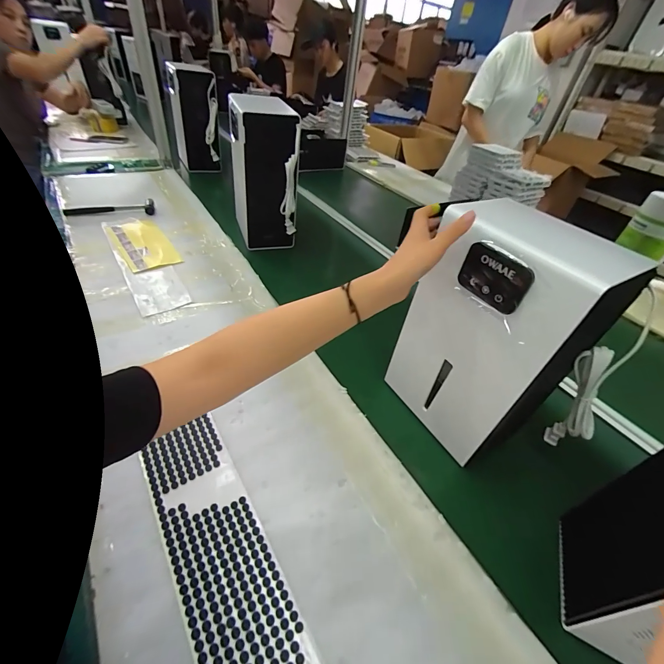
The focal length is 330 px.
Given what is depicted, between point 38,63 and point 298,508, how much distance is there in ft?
7.258

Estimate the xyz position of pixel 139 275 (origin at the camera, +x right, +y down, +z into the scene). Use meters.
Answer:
(-0.467, -0.137, 0.791)

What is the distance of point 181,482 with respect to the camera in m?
0.450

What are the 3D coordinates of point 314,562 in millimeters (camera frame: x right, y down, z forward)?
(-21, 281, 397)

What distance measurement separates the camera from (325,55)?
7.394 ft

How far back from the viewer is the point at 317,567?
1.294 feet

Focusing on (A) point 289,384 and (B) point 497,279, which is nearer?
(B) point 497,279

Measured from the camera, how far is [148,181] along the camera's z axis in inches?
49.07

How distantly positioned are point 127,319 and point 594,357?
0.789m

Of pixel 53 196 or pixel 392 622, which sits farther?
pixel 53 196

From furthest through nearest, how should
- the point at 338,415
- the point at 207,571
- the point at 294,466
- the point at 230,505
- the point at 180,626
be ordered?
the point at 338,415 > the point at 294,466 > the point at 230,505 > the point at 207,571 > the point at 180,626

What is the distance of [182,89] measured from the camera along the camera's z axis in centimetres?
128.5

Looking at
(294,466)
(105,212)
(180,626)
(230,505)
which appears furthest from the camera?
(105,212)

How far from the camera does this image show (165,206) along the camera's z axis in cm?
111.5

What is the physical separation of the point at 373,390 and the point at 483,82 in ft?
4.937

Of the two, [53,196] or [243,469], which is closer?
[243,469]

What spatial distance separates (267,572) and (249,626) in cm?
5.0

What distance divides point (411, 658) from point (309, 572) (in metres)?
0.132

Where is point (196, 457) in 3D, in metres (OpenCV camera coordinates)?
(-0.198, 0.183, 0.477)

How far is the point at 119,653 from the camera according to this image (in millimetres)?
324

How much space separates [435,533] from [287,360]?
11.97 inches

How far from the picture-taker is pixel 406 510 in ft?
1.469

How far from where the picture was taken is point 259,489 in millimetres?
458
